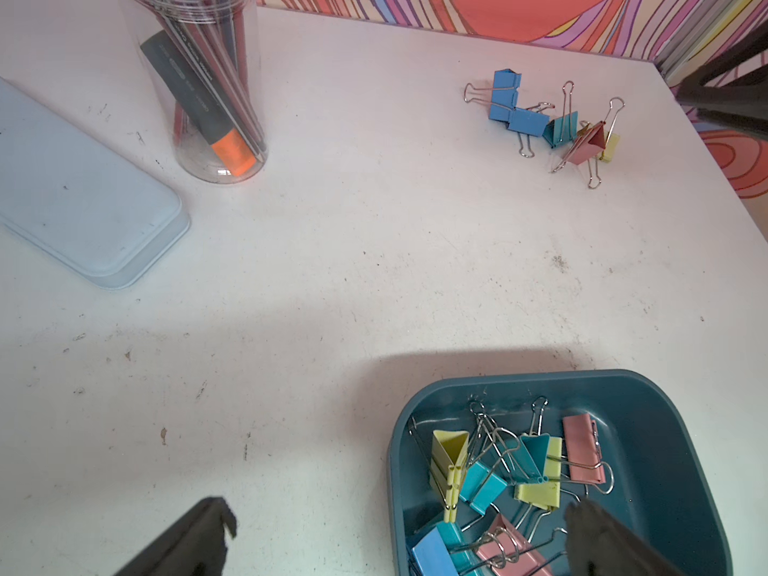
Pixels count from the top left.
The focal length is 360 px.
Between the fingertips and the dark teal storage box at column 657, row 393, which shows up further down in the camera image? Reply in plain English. The fingertips are further down in the camera image.
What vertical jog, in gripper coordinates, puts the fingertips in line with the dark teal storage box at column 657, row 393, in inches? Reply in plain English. The gripper's vertical error to the dark teal storage box at column 657, row 393, expressed in its own frame, is 3.8 inches down.
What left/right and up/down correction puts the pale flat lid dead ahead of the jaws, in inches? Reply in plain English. 10.8 inches to the left and 2.2 inches up, then it's aligned.
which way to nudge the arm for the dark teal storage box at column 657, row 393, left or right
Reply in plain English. Right.
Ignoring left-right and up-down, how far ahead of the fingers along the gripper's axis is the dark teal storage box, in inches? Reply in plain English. 6.8 inches more.
